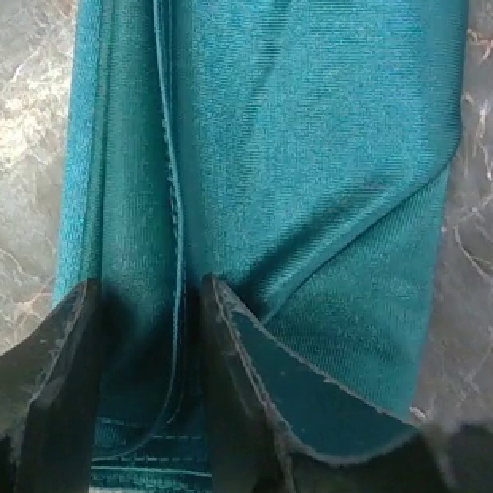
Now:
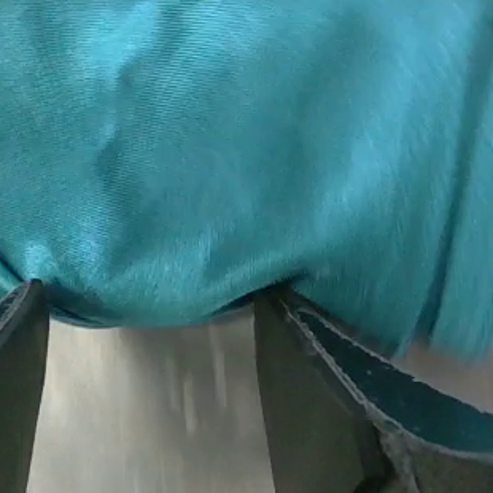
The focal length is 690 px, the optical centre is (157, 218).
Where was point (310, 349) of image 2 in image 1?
on the gripper
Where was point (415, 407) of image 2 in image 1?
on the gripper
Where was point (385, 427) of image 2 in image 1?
on the gripper
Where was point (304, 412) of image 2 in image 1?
on the gripper
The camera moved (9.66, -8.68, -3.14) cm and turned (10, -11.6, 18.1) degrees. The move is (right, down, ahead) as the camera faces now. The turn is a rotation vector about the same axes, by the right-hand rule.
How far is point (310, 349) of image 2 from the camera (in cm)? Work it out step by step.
Same point in image 1: it moves with the camera, so can't triangulate
Estimated depth ≈ 10.3 cm
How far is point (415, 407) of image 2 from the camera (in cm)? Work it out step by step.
Same point in image 1: it moves with the camera, so can't triangulate
Estimated depth ≈ 8.2 cm
